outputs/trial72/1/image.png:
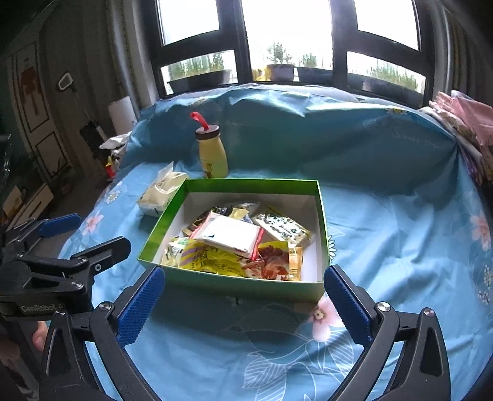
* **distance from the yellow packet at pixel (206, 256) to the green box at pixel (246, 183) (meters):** 0.165
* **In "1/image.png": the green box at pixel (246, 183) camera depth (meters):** 0.362
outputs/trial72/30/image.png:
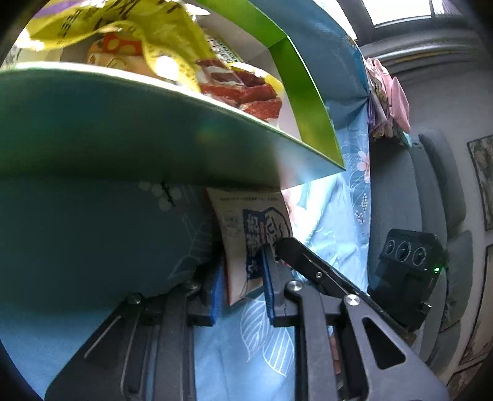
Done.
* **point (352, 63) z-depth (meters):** 0.381
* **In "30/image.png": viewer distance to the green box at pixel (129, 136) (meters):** 0.049
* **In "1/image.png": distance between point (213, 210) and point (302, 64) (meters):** 1.124
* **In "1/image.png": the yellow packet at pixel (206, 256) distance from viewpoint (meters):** 0.259
